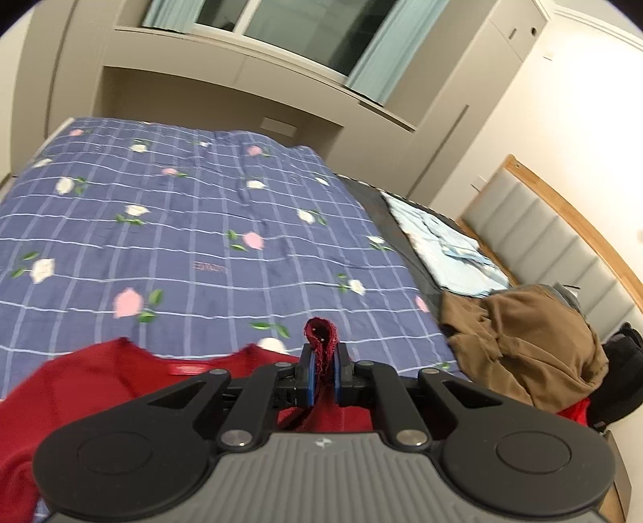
Question: How much distance separates the camera from the point at column 528, row 178, in m?
Answer: Approximately 1.417 meters

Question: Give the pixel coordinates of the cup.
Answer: Not in this picture

Question: Find a dark red garment and give the pixel.
Answer: column 100, row 386

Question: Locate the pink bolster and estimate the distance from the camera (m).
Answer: No pink bolster in this image

Question: I'm wondering how far the point at column 219, row 345 is from the point at column 203, row 212. Use m.
Answer: Approximately 0.336 meters

Question: What distance is the padded headboard from the camera at, in m?
Answer: Approximately 1.206 meters

Question: Point to the brown garment, then give the depth in m.
Answer: column 522, row 342, 0.723 meters

